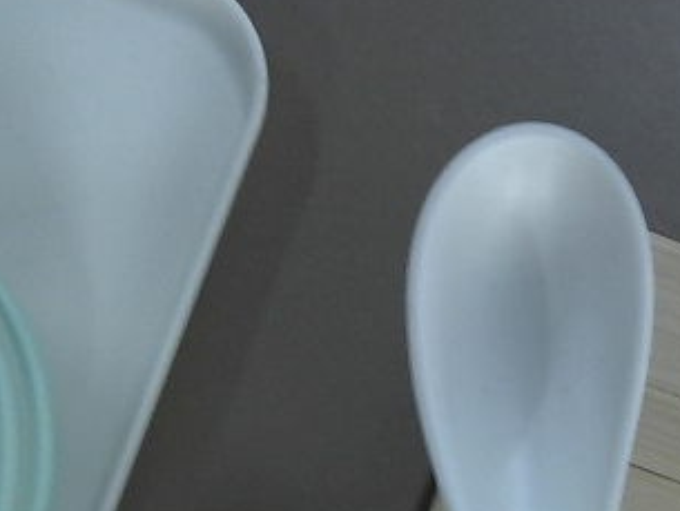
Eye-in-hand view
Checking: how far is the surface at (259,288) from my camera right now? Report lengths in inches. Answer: About 12.1 in
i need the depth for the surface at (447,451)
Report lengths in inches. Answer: About 5.9 in
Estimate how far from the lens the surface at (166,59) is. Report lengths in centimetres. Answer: About 31.6 cm
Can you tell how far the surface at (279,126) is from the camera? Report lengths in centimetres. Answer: About 31.3 cm
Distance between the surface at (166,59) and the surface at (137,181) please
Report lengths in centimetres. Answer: About 3.7 cm
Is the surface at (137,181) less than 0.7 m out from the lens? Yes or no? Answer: Yes
